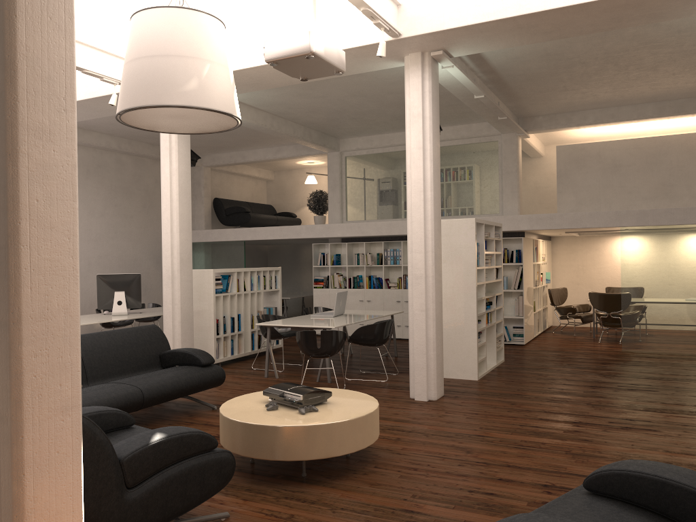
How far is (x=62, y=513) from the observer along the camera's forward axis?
3.16 m

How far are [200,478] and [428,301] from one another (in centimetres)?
486

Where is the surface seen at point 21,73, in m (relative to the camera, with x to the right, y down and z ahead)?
(-1.62, -0.93, 2.99)

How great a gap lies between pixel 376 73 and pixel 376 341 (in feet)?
15.4

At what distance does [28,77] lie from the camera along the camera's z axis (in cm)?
303

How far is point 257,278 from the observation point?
42.1 ft

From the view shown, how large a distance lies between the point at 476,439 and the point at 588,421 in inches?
64.6

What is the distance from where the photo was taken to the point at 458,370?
33.4 feet

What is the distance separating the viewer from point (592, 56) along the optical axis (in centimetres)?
992

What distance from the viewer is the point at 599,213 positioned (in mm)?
12679

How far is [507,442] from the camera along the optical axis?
663 cm

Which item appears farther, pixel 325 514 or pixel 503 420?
pixel 503 420

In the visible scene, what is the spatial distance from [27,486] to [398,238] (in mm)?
13155

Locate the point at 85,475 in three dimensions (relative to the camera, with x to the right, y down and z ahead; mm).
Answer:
(-1647, 1344, 3779)

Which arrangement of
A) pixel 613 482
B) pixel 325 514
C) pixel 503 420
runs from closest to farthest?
pixel 613 482
pixel 325 514
pixel 503 420

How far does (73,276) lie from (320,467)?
3.53 m

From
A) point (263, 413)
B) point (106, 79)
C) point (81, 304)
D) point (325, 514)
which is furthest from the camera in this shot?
point (81, 304)

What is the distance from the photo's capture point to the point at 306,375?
10.7 m

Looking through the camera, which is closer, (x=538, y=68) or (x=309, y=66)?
(x=309, y=66)

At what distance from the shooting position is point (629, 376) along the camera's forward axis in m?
10.1

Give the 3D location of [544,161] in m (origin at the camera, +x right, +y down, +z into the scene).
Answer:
(5.80, -2.95, 17.83)

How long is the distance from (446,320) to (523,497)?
17.2ft

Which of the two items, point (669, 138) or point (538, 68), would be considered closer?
point (538, 68)
